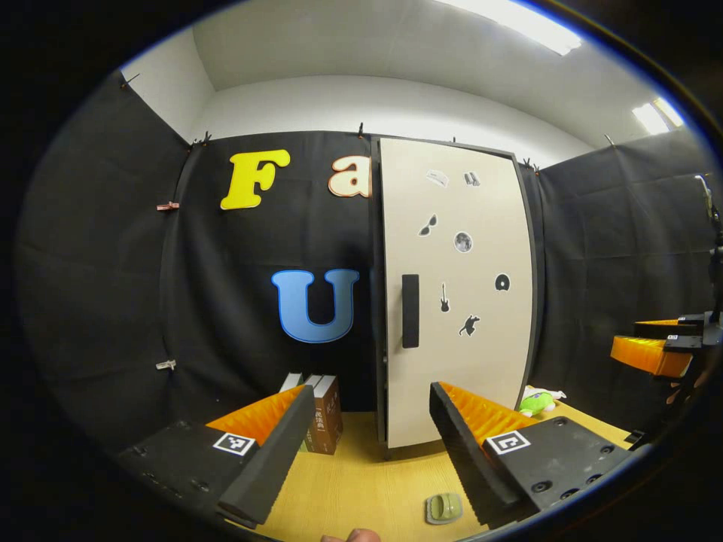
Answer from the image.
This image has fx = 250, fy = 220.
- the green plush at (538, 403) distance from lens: 578 mm
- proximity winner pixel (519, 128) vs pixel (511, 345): Pixel (511, 345)
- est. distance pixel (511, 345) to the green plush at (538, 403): 465 mm
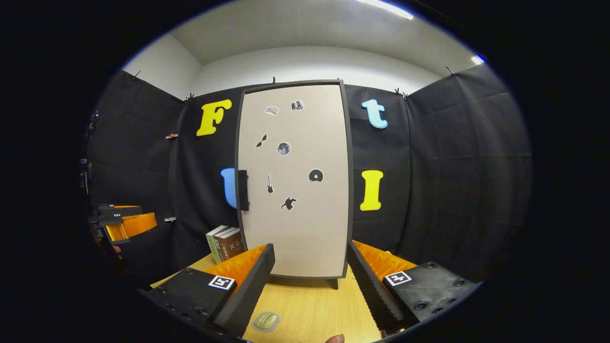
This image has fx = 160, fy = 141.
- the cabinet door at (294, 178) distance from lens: 416 mm
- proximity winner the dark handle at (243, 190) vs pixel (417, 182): The dark handle at (243, 190)
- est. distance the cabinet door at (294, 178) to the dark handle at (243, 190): 166 mm
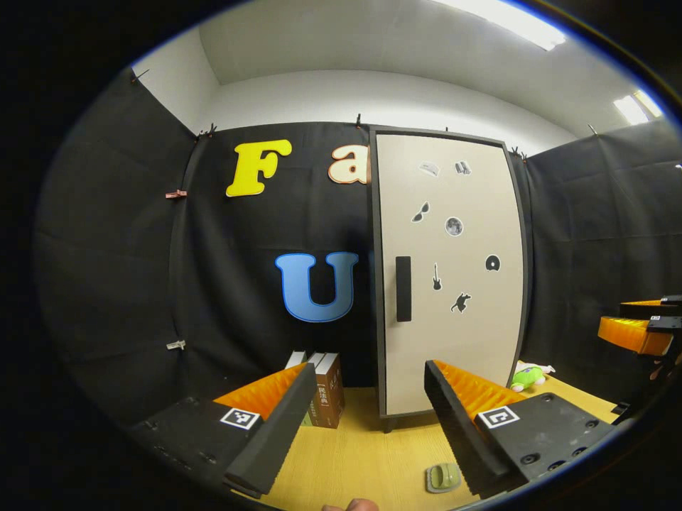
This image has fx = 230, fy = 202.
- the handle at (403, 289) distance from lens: 450 mm
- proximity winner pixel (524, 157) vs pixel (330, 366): Pixel (330, 366)
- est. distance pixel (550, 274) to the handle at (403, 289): 1190 mm
